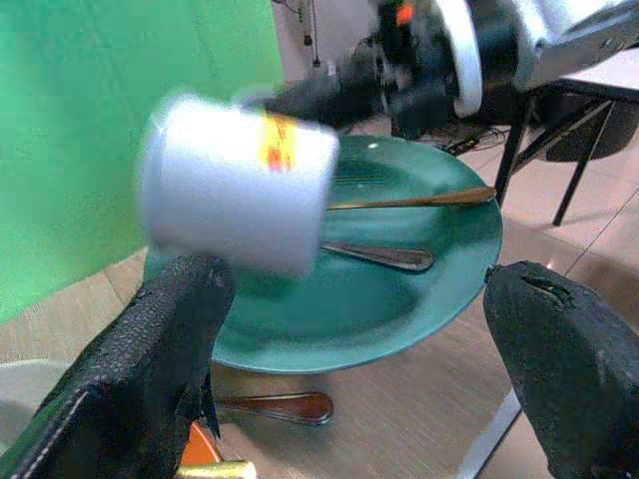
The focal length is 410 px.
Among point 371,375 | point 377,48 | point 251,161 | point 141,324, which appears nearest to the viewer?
point 141,324

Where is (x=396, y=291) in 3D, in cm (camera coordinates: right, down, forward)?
(4.3, 3.1, 24.2)

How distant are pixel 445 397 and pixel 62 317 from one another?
0.32 meters

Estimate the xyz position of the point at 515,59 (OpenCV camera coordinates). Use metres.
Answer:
(0.093, -0.087, 0.195)

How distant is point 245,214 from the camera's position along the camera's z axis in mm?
165

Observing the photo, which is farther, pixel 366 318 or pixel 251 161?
pixel 366 318

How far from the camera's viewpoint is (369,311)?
0.24 meters

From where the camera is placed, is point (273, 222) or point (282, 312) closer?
point (273, 222)

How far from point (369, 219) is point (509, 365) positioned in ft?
0.68

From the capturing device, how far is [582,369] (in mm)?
67

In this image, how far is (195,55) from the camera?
355 mm

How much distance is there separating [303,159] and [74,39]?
0.796 ft

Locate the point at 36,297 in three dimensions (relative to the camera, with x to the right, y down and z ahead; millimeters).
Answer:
(-246, 50, 342)

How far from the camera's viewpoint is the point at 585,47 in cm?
19.2

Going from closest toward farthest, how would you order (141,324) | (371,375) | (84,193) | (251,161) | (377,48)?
1. (141,324)
2. (251,161)
3. (377,48)
4. (371,375)
5. (84,193)

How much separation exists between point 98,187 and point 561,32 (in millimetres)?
343

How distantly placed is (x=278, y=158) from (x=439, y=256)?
0.435 ft

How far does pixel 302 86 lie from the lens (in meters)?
0.22

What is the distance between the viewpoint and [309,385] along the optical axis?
0.27 m

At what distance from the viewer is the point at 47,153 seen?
308 mm

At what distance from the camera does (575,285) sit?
0.265 ft

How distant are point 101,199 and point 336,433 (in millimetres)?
272
